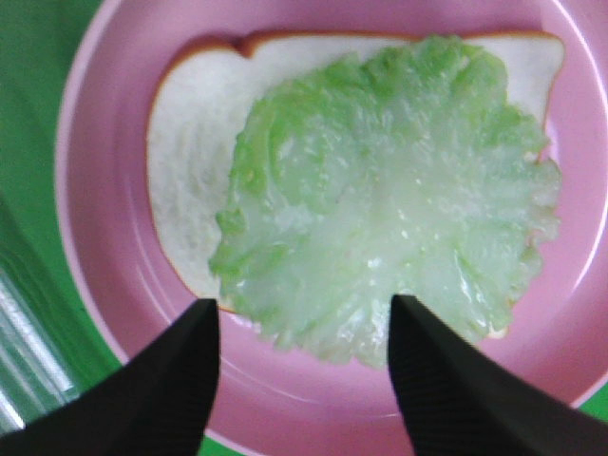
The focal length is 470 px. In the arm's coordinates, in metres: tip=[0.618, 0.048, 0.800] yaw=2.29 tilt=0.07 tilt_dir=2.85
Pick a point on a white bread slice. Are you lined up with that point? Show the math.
White bread slice: at (210, 89)
Going straight down, the gripper lands at: (293, 260)
Offset right in the picture ≈ -0.026 m
Offset up in the picture ≈ 0.056 m
Picture right, in the arm's axes = (cos(yaw), sin(yaw)) = (cos(2.29), sin(2.29)) = (-0.659, 0.752)
Picture up, in the arm's axes = (-sin(yaw), cos(yaw)) = (-0.752, -0.659)
Move = offset right · picture right + offset up · picture up = -0.026 · (-0.659, 0.752) + 0.056 · (-0.752, -0.659) = (-0.025, -0.056) m
New position = tip + move = (0.618, 0.048) + (-0.025, -0.056) = (0.593, -0.008) m
Length of the move = √((-0.025)² + (-0.056)²) = 0.061 m
Lined up (within 0.02 m)? 0.061 ≥ 0.02, so no
